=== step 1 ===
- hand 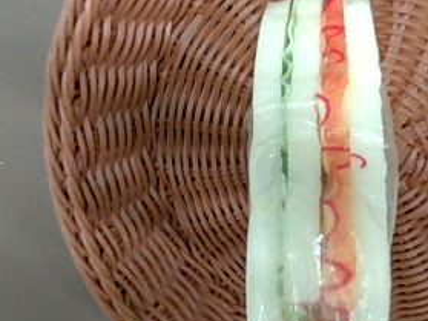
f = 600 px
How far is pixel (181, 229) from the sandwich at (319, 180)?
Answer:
125 millimeters
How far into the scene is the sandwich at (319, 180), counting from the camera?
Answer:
210 millimeters
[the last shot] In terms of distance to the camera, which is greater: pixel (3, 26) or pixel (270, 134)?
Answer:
pixel (3, 26)
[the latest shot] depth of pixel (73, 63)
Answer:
261 millimeters
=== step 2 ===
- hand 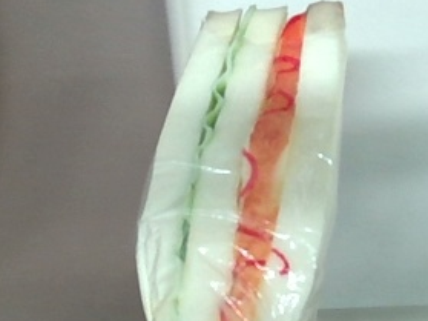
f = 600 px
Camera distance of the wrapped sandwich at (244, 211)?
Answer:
153 millimeters
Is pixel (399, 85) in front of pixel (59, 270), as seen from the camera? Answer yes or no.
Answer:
yes
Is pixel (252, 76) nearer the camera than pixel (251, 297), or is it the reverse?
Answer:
pixel (251, 297)
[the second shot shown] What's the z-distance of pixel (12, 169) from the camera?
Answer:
341 millimeters
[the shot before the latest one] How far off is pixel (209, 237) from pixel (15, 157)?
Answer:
117 millimeters
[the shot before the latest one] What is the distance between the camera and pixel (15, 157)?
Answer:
340 millimeters
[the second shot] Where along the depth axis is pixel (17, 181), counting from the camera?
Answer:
342 millimeters
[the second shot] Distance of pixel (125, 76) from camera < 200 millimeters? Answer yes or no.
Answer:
no
